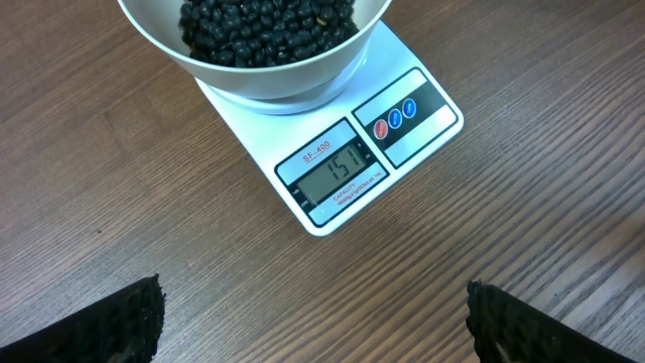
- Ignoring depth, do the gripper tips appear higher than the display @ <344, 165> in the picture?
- No.
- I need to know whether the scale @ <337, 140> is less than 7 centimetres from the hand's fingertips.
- no
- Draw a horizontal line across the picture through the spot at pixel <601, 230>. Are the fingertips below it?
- Yes.
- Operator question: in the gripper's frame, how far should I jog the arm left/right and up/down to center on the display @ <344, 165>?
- You'd move 1.6 centimetres right and 2.3 centimetres down.
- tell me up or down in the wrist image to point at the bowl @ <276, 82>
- Up, in its own frame.
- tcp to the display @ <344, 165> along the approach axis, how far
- Approximately 15.2 centimetres.
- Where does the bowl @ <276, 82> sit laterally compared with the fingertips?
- 2.5 centimetres left or so.
